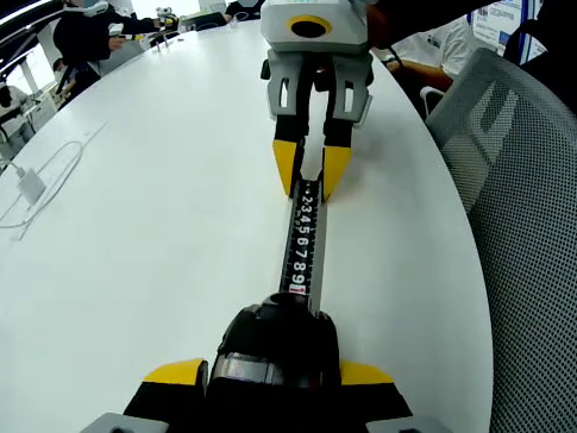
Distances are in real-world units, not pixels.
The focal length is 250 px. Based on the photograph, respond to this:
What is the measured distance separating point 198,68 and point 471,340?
72.8cm

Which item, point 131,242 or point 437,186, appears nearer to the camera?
point 131,242

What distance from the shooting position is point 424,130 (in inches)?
11.88

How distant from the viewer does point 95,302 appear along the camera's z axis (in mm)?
163

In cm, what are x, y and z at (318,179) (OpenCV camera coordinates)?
(2.6, -3.4, 22.2)

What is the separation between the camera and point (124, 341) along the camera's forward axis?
143 mm

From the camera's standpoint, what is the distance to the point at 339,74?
18.1 cm

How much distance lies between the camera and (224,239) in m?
0.200

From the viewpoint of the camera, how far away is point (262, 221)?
20.9 centimetres

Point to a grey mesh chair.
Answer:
[569, 255]

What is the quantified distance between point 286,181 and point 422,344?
168 millimetres

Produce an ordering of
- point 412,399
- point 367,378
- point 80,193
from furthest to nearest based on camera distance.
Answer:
1. point 80,193
2. point 412,399
3. point 367,378

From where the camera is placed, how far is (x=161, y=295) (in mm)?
169

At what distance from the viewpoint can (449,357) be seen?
0.131 m

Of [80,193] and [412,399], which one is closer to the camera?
[412,399]

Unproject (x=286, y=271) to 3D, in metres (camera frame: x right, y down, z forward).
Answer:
(-0.002, 0.039, 0.176)

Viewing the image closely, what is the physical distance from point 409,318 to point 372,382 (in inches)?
3.60

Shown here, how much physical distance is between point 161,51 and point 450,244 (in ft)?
4.275
